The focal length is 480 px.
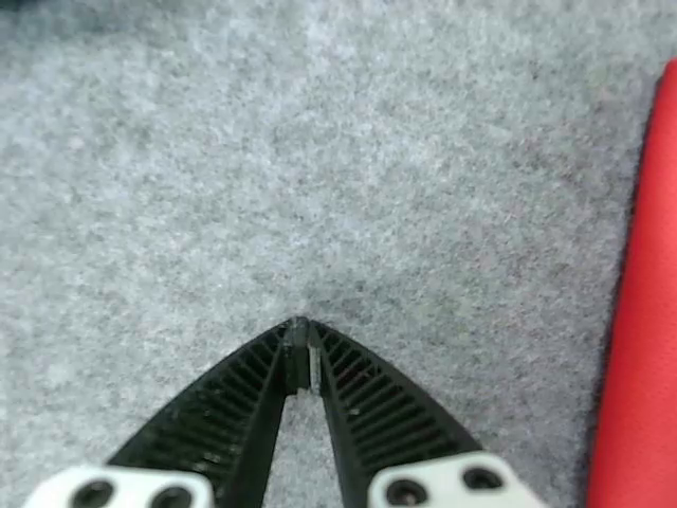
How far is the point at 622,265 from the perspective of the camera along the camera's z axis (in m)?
0.125

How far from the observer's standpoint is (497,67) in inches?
4.58

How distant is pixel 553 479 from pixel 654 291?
2.30 inches

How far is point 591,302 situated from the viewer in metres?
0.126

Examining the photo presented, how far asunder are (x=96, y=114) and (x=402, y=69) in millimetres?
72

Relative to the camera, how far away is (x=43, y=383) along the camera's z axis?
0.394ft

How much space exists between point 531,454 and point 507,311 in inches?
1.62

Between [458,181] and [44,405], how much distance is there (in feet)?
0.385

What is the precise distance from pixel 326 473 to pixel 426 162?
0.280 ft

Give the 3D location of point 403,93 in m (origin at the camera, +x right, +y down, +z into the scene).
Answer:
(0.018, -0.037, 0.116)

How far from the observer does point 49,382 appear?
0.395ft

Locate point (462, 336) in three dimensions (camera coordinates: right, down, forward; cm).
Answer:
(3.5, 2.3, 12.5)

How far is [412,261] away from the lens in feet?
0.399

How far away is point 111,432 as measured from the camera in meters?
0.123

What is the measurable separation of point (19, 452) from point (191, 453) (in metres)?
0.071

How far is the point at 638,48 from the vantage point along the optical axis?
0.386 ft

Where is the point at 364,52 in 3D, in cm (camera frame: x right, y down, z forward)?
(0.9, -4.6, 11.4)

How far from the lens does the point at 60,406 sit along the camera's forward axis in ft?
0.398
